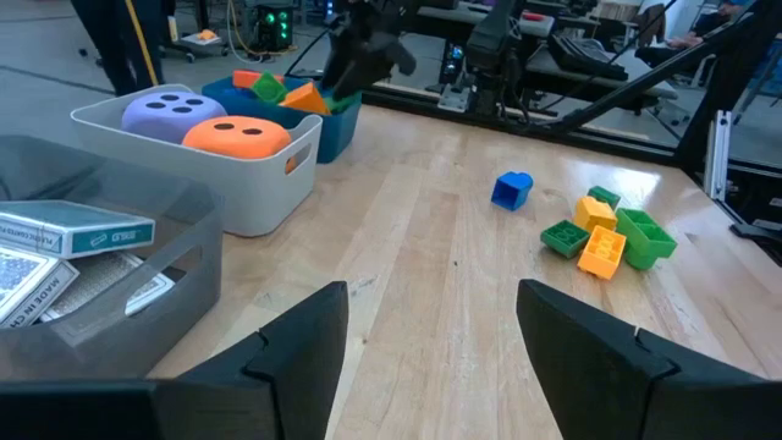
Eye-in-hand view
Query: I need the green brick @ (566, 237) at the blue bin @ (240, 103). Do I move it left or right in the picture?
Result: left
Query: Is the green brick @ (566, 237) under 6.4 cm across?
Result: Yes
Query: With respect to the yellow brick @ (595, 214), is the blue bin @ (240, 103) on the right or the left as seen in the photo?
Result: left
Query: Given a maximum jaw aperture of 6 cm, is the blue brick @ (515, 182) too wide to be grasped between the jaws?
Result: No
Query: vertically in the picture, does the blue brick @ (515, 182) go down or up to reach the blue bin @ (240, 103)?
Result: up
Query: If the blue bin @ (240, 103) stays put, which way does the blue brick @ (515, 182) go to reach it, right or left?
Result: left
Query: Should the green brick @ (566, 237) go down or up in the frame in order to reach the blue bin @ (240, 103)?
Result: up
